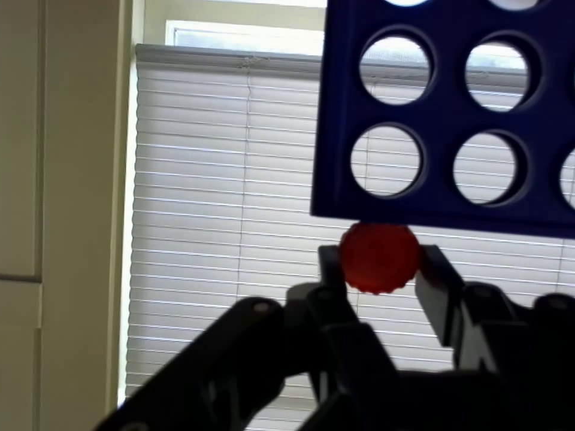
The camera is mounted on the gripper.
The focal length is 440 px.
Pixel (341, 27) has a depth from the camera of 149 millimetres.
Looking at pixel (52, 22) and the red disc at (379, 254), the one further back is pixel (52, 22).
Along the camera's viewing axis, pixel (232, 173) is 734 millimetres out.
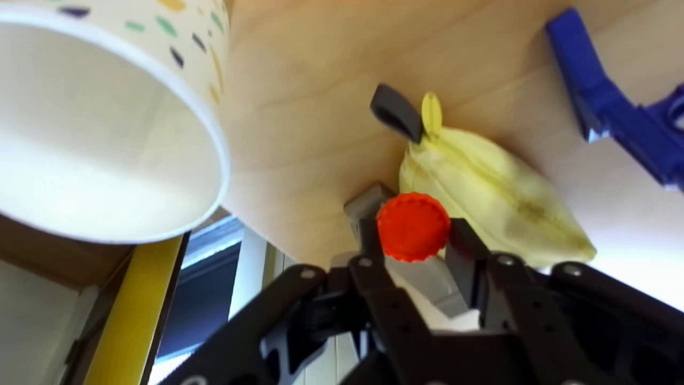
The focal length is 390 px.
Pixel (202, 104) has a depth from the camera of 126 millimetres.
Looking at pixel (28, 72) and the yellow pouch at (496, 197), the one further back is the yellow pouch at (496, 197).
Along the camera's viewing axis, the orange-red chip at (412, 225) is 158 millimetres out.
